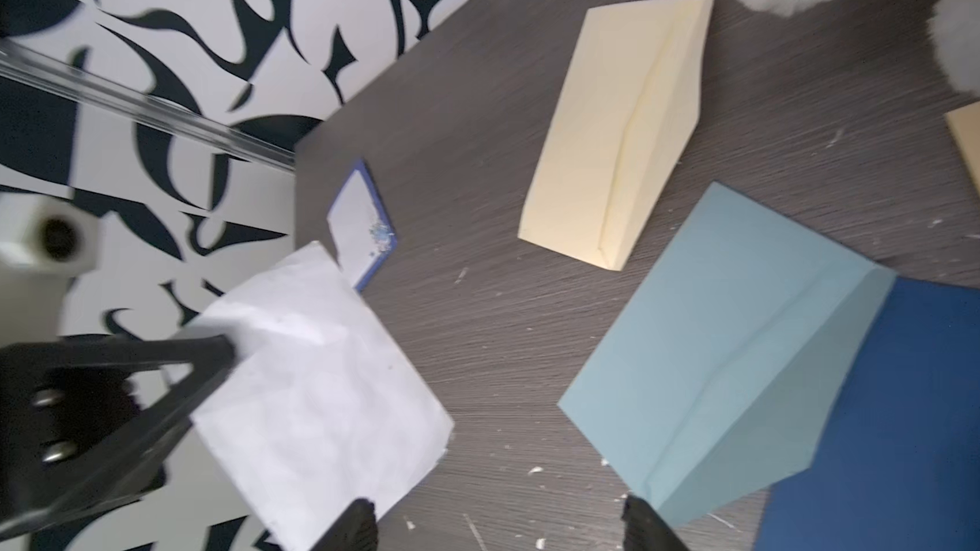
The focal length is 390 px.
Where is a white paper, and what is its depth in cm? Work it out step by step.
Location: (324, 426)
Opposite edges: (226, 294), (387, 510)
Size in pixels = sqrt((387 - 226)**2 + (510 - 294)**2) = 269 px
Actual size ~ 12.2 cm
Distance = focal length * actual size / size in pixels = 390 * 12.2 / 269 = 17.7 cm
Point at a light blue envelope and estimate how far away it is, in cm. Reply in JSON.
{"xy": [701, 395], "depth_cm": 28.7}
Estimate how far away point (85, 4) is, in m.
0.480
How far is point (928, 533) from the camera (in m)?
0.211
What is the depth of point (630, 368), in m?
0.322
